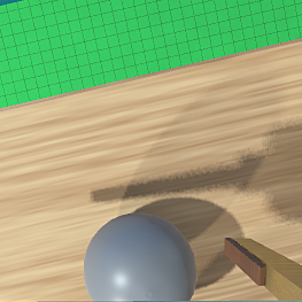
In this photo, does the ball at column 139, row 261 lie less than 8 cm from the point the shot was taken from? (Y/N)
N
What distance is the spot at pixel column 273, row 118 from the camera at, in centimetres?
22.8 cm
What's the distance from my viewpoint to the spot at pixel column 82, row 27, in centimetres?
91.5 cm
